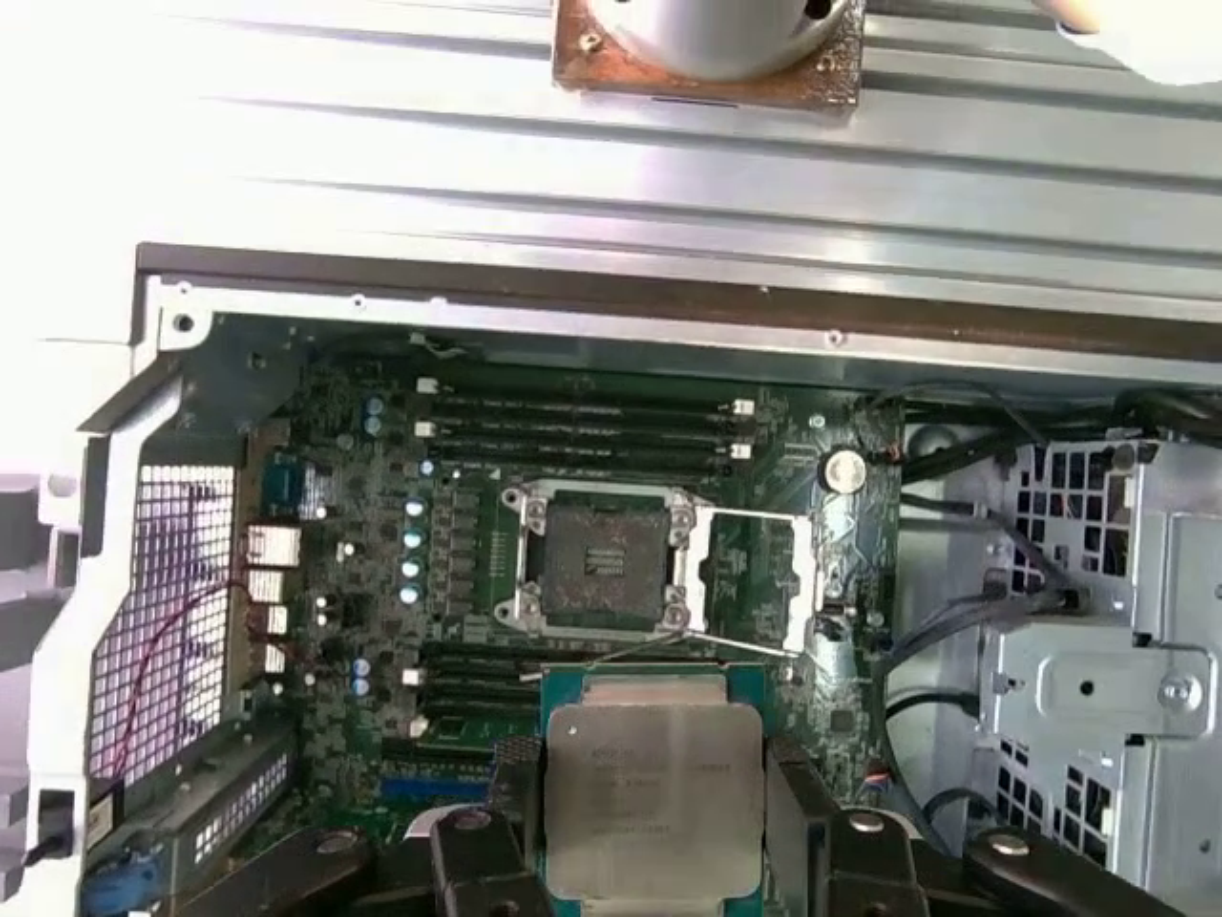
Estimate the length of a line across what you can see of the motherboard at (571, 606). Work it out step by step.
Real span ≈ 28.8 cm
Edge pixels: (284, 587), (888, 628)
Apparent span = sqrt((888 - 284)^2 + (628 - 587)^2) = 605 px
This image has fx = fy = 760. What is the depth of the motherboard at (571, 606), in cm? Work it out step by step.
Depth = focal length * real span / apparent span = 760 * 28.8 / 605 = 36.2 cm
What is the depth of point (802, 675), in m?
0.37
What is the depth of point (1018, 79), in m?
0.40
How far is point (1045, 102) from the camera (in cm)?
39.9
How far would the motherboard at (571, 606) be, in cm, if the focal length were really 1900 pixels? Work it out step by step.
Depth = focal length * real span / apparent span = 1900 * 28.8 / 605 = 90.4 cm
